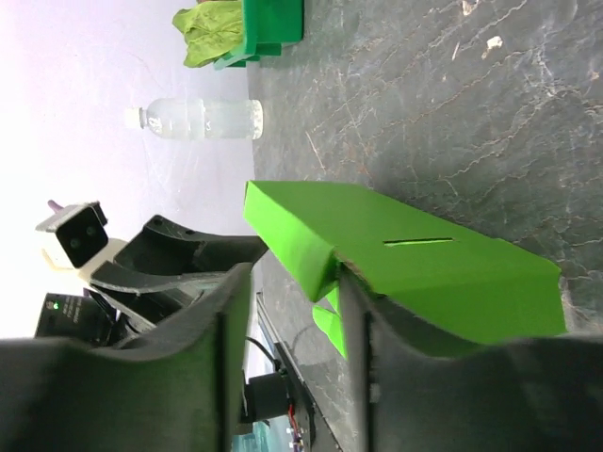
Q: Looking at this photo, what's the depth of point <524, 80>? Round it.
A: Its depth is about 14 cm.
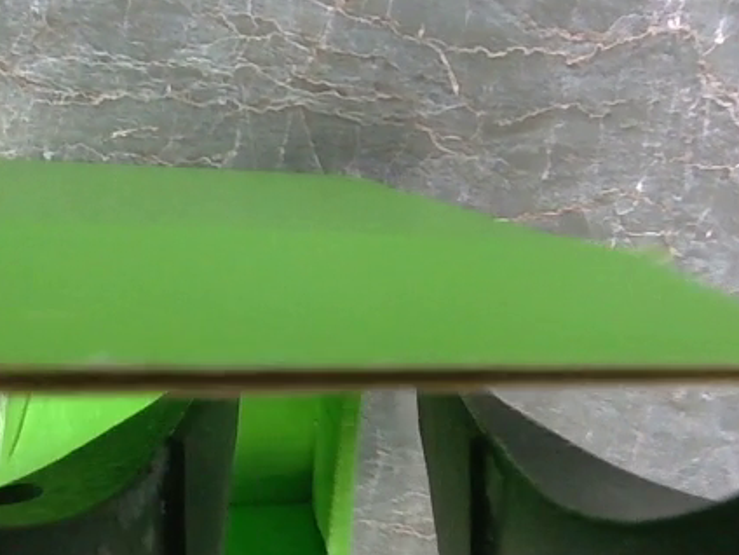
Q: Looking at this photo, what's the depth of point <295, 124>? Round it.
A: Its depth is about 15 cm.
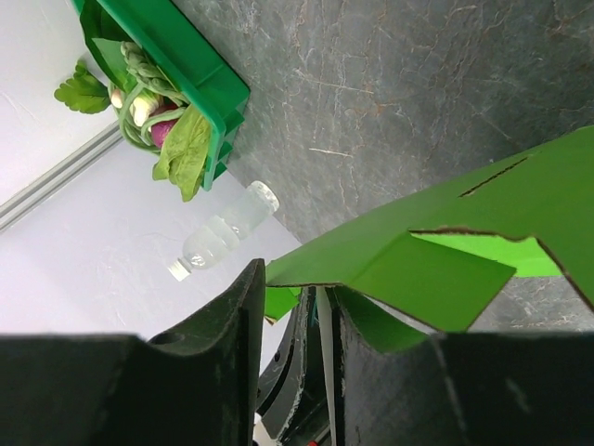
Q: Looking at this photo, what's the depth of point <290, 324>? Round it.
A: Its depth is about 26 cm.
